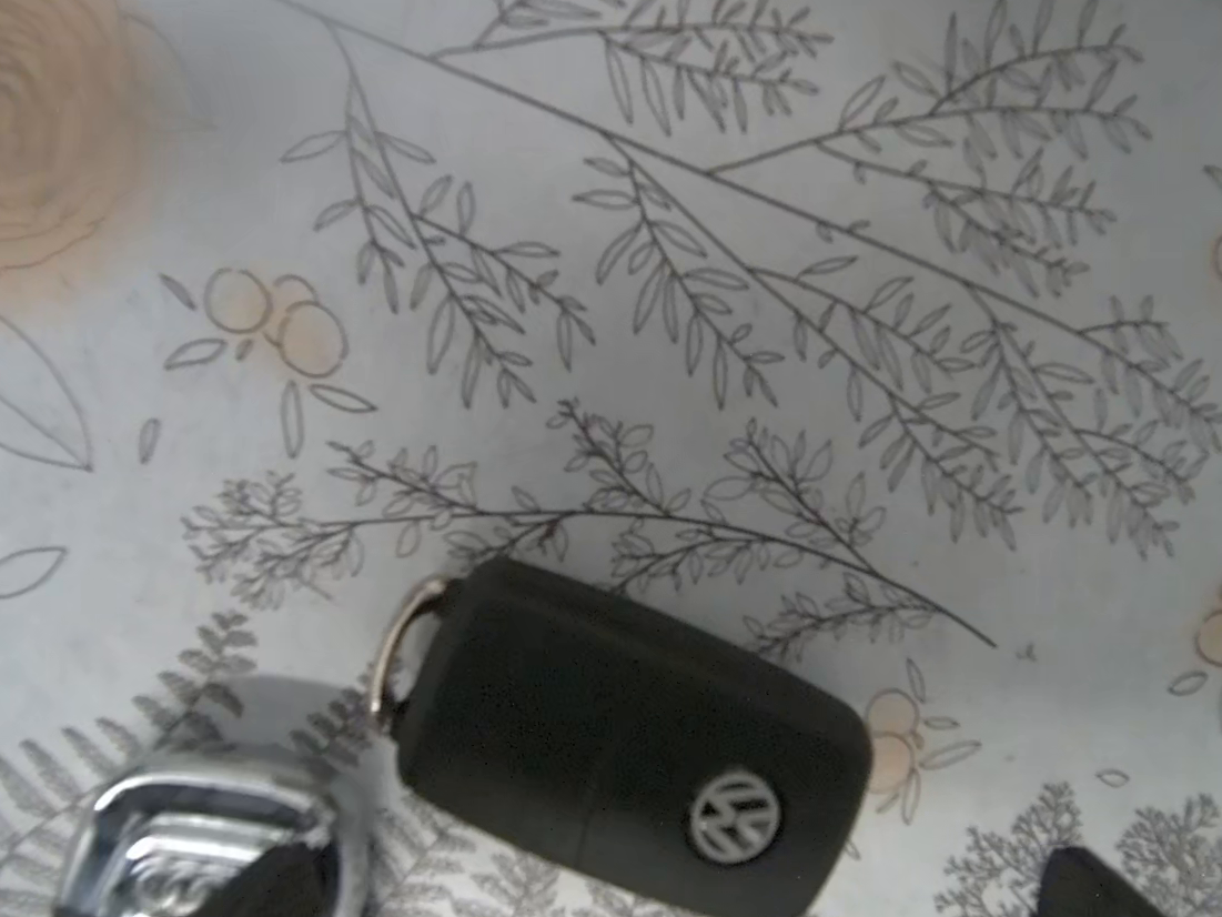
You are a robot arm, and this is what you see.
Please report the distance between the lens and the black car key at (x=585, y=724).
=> Somewhere near 9.8 centimeters.
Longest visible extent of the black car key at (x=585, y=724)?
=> Best guess, 7.1 centimeters.
